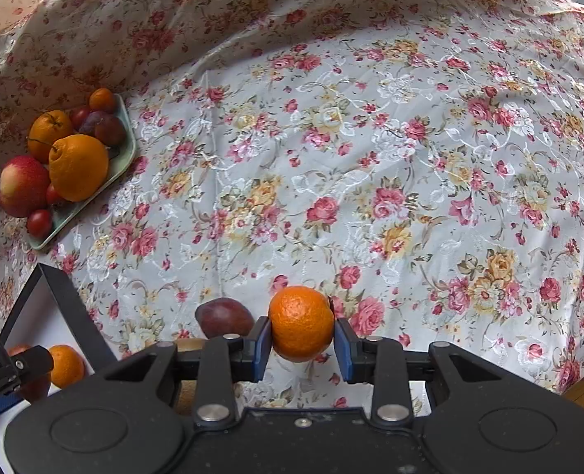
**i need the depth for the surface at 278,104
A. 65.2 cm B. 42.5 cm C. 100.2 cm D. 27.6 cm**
D. 27.6 cm

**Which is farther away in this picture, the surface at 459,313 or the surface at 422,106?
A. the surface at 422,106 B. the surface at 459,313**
A. the surface at 422,106

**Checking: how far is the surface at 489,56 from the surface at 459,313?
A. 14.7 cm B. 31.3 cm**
B. 31.3 cm

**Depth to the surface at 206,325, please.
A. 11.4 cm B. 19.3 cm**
B. 19.3 cm

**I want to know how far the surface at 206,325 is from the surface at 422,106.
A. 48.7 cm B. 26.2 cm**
B. 26.2 cm

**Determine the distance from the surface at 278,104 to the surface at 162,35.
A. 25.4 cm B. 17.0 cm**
B. 17.0 cm

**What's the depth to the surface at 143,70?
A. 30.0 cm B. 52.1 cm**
A. 30.0 cm

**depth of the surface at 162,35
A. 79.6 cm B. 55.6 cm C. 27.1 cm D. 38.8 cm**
C. 27.1 cm

